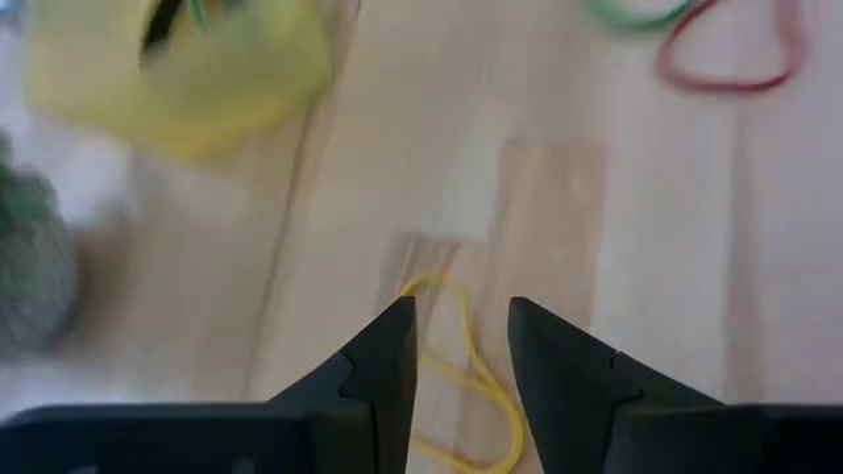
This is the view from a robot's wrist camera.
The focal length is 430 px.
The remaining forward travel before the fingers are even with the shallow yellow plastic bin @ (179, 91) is 9.6 cm.
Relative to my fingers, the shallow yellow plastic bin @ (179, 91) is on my left.
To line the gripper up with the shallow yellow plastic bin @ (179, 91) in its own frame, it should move 11.6 cm to the left and 5.4 cm up.
